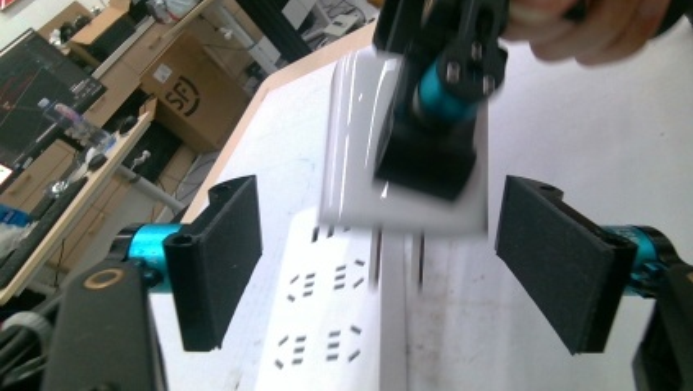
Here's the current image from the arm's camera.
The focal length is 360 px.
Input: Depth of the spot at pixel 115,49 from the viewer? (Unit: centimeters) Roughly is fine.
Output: 255 cm
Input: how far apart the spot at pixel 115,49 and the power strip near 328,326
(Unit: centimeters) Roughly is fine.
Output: 308 cm
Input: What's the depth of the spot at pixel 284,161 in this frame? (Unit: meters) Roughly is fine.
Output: 0.43 m
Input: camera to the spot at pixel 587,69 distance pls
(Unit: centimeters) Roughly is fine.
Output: 25 cm
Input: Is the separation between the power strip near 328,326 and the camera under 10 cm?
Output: no
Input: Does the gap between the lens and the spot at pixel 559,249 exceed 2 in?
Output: yes
